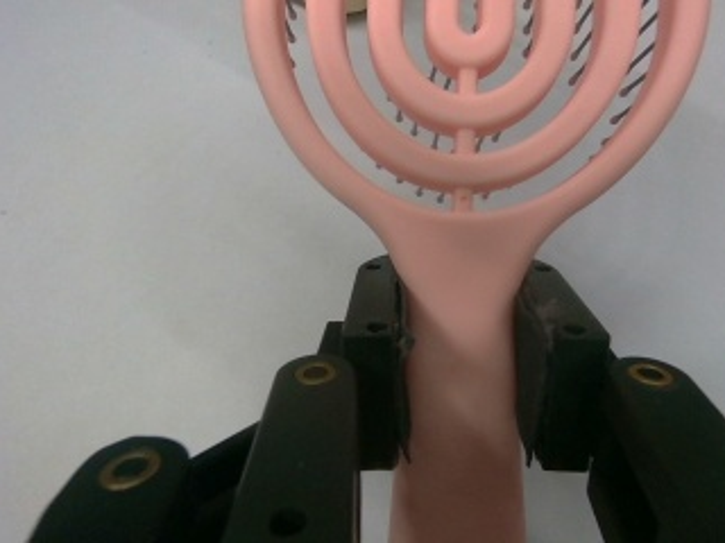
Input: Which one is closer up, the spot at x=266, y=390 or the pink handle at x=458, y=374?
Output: The pink handle at x=458, y=374
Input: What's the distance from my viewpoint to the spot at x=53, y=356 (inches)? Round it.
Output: About 7 in
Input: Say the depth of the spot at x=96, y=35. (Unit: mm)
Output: About 235 mm
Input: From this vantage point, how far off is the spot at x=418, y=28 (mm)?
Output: About 217 mm
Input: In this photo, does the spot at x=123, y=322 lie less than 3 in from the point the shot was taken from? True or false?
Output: False
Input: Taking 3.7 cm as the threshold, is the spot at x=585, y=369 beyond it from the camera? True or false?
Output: True
